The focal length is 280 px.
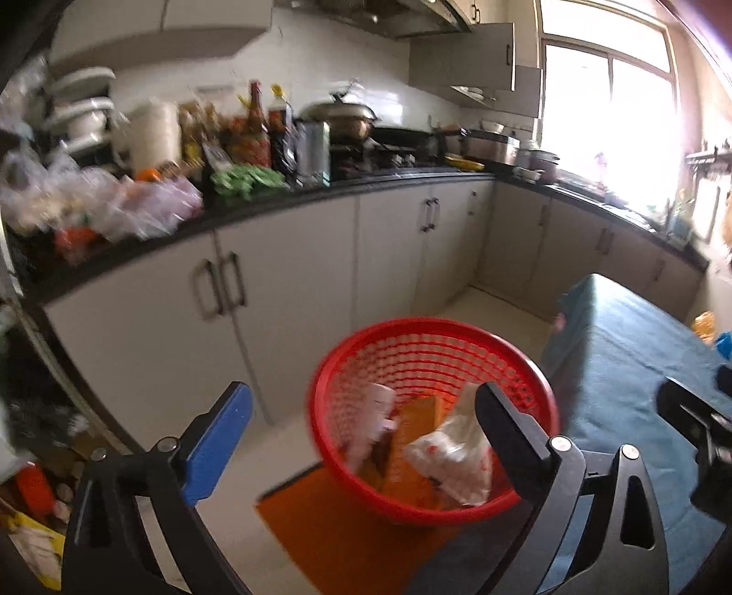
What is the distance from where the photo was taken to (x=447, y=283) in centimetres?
144.0

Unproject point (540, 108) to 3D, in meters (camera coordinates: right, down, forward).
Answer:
(1.279, -1.419, 1.361)

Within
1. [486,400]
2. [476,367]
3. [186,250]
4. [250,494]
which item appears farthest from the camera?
[250,494]

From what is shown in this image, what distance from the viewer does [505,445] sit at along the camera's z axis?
0.08 metres

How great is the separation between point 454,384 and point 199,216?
0.51 m

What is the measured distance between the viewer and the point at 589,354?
9.89 inches

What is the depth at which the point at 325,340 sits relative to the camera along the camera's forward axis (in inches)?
34.96

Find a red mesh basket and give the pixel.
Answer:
(434,338)

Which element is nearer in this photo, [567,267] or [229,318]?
[229,318]

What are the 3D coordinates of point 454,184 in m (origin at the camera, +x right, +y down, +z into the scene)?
(0.386, -0.509, 1.082)

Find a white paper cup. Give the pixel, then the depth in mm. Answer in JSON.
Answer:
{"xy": [378, 407], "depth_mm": 271}

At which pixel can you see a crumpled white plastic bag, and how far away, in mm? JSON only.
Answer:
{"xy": [453, 453], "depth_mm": 175}

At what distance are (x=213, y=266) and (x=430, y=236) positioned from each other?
849mm

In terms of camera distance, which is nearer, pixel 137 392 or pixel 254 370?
pixel 137 392

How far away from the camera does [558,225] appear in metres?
1.26

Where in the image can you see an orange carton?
(409, 435)

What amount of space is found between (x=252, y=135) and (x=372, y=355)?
665mm

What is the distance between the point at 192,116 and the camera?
1.732 ft

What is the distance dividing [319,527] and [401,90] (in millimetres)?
1870

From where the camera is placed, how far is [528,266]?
1486 mm

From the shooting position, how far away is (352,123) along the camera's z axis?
82.2cm

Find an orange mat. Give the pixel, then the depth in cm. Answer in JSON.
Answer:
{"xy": [329, 526], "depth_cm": 24.9}
